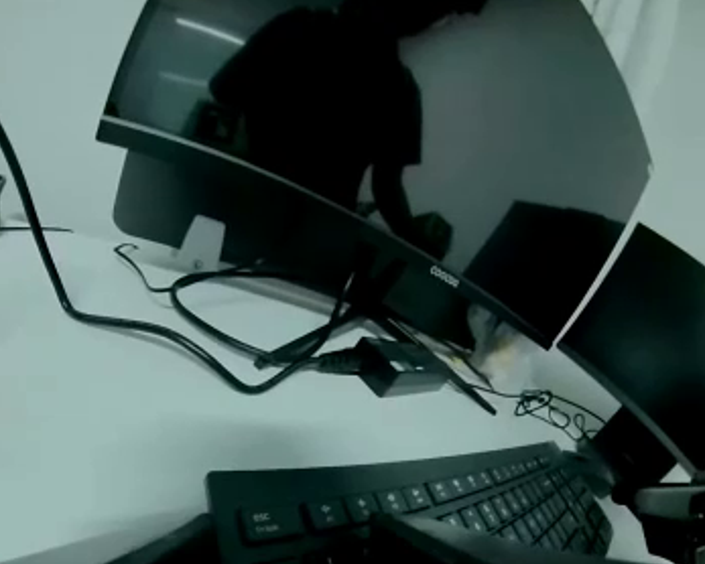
the camera and the point at (364, 203) less than 100 mm apart?
No.
So how far away from us is the point at (405, 524) in this picture?
66 mm.
What is the depth value of the point at (269, 554)?
62 mm.
Can you tell how far the point at (244, 173) is from the camera?
203 mm.
Answer this for the image: the point at (486, 337) closer to the camera than the point at (366, 220)?
No.
